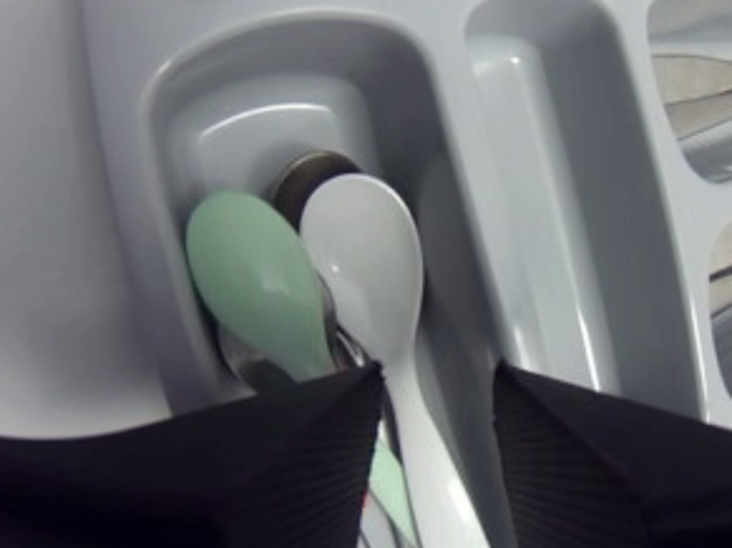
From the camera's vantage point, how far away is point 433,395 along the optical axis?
144 mm

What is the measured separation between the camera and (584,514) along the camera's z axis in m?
0.060

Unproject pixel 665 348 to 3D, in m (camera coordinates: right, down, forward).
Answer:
(0.077, 0.021, 0.133)

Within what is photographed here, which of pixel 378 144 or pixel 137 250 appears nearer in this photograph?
pixel 137 250

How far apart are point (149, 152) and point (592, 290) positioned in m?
0.117

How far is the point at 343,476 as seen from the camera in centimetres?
9.1

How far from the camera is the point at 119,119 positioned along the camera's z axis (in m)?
0.098

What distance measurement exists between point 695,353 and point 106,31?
0.152 metres

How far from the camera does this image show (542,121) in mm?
145

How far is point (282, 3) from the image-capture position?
0.102m

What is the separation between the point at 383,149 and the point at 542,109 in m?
0.047

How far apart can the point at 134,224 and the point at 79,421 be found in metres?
0.059

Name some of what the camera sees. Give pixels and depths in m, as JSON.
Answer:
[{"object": "green spoon", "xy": [247, 270], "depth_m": 0.119}, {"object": "white spoon", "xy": [371, 270], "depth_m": 0.130}]

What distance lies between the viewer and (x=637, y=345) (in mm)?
141

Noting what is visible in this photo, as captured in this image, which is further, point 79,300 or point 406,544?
point 406,544

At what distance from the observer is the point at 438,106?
0.109m

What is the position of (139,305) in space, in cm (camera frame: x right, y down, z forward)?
(-4.3, 0.6, 10.3)
